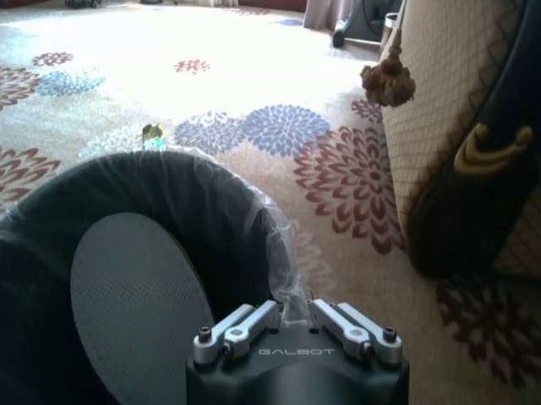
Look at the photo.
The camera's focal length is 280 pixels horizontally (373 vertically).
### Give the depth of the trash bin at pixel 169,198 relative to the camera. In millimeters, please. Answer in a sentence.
The trash bin at pixel 169,198 appears at a camera distance of 225 millimeters.

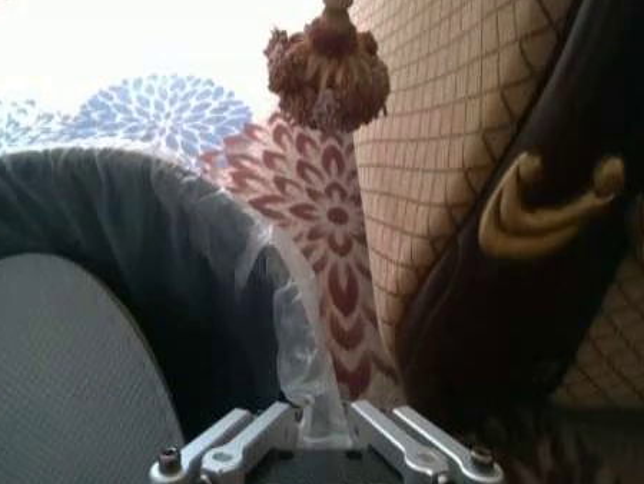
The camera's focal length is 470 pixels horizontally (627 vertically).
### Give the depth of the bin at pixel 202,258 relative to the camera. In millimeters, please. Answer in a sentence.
The bin at pixel 202,258 appears at a camera distance of 211 millimeters.

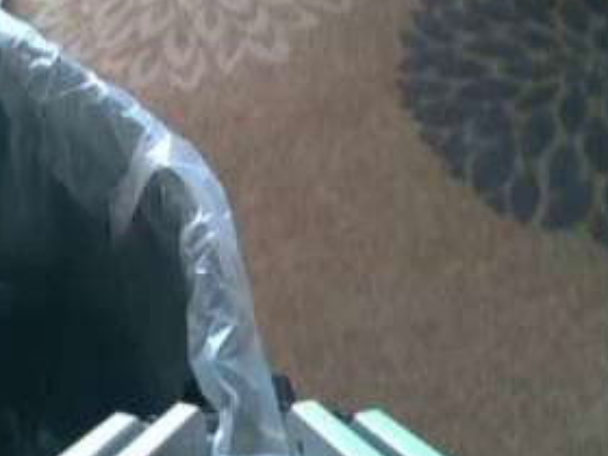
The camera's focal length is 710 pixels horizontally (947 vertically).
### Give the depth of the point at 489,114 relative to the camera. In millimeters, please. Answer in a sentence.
The point at 489,114 appears at a camera distance of 664 millimeters.

